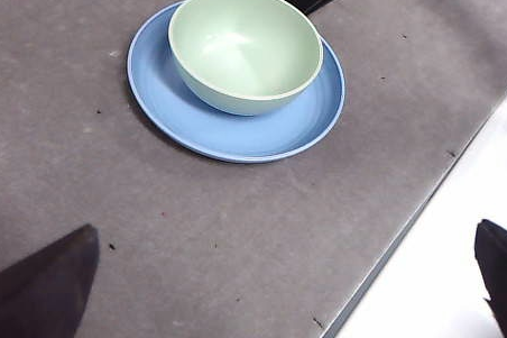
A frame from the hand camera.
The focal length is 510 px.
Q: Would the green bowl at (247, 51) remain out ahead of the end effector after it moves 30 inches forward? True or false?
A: false
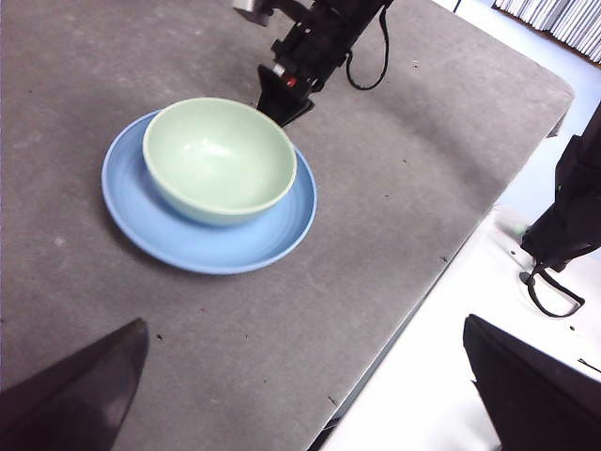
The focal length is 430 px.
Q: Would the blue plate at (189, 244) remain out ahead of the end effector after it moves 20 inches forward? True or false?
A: false
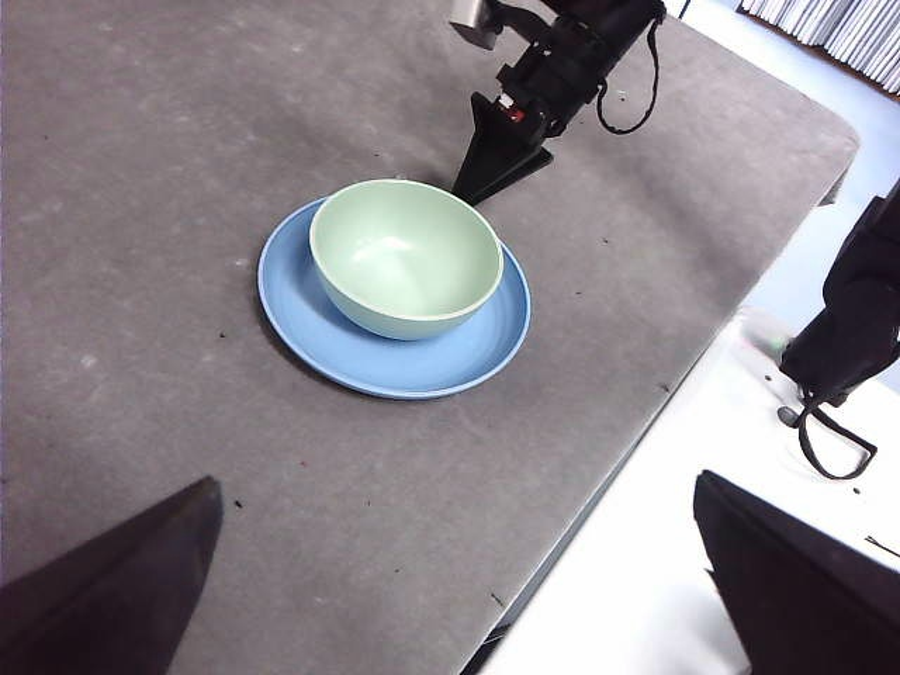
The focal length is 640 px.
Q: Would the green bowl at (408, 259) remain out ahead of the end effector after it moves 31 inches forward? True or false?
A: false
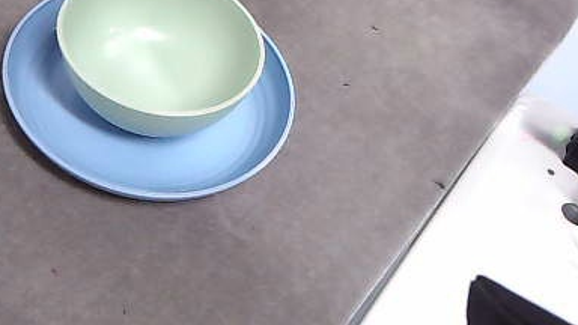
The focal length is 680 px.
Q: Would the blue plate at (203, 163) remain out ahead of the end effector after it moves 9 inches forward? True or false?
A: true
